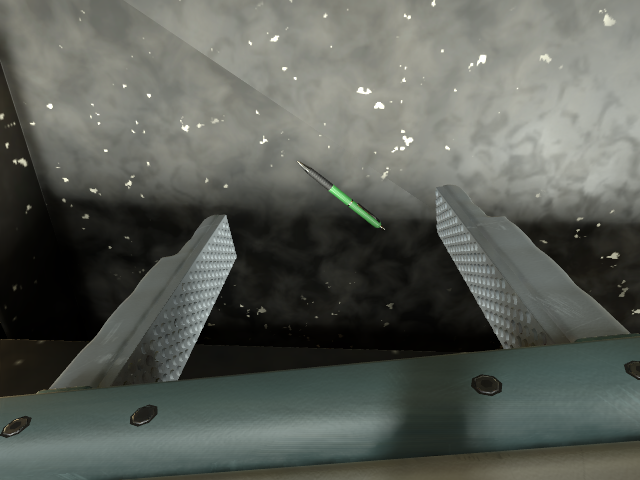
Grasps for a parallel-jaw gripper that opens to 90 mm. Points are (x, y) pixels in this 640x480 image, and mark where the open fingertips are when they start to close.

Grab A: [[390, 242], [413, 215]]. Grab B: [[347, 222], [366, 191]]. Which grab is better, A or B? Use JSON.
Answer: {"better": "B", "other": "misses"}

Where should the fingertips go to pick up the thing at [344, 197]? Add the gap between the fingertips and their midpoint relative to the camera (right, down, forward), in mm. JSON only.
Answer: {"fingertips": [[333, 205], [351, 186]], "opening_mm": 34, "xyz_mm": [28, -54, 519]}

